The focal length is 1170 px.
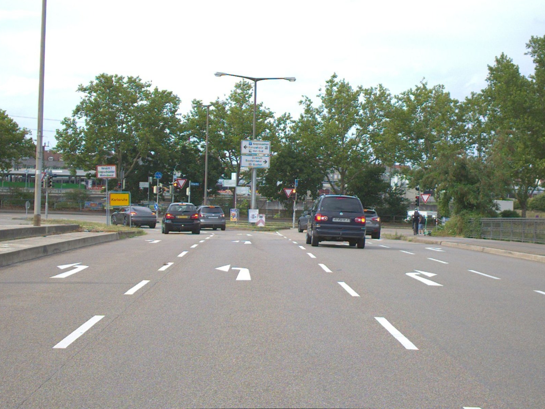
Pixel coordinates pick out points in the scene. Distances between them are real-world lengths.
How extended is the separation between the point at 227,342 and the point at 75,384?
2.75m

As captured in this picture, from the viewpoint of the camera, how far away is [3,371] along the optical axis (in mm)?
9527

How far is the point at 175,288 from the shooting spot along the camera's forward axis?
17.8m

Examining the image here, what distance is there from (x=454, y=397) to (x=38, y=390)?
3.12 meters

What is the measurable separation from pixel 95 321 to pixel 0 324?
108 centimetres

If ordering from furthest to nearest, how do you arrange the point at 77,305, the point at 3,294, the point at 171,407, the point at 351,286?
the point at 351,286 > the point at 3,294 > the point at 77,305 > the point at 171,407

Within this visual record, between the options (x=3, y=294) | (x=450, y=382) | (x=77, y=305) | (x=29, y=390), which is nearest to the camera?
(x=29, y=390)

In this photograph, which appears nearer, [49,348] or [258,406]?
[258,406]

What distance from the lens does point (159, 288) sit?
1775 centimetres

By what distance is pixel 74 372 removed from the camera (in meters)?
9.60

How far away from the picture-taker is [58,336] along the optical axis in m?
11.8

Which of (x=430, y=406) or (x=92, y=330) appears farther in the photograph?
(x=92, y=330)

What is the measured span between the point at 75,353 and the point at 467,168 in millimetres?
57923

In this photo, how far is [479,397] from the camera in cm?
887

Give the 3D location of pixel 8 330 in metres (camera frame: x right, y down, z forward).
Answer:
(-2.78, 1.32, 12.28)

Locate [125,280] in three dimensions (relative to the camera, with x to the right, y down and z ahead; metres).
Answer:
(-2.42, 1.24, 19.28)

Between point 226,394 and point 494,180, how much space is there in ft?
191

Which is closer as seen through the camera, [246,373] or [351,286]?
[246,373]

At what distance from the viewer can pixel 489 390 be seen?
9.10m

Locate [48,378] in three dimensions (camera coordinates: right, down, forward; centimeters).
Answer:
(-178, 137, 930)

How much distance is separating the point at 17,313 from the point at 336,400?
6.50 m

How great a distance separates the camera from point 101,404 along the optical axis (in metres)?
8.21

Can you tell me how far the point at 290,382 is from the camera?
9222mm
